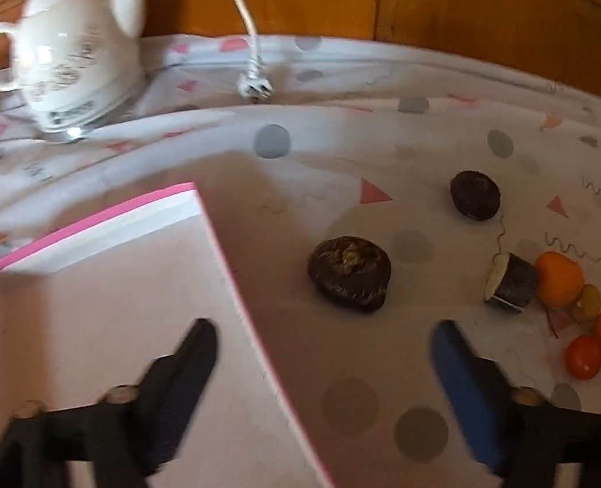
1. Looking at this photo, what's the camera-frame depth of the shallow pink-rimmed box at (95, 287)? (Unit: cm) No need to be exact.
about 21 cm
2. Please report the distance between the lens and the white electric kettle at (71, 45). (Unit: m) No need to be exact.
about 0.25 m
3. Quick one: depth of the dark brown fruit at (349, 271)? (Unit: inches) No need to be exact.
about 8 in
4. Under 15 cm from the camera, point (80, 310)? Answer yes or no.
no
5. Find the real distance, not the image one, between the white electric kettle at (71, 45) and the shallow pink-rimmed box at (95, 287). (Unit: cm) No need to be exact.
about 24 cm
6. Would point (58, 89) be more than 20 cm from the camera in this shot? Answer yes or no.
yes
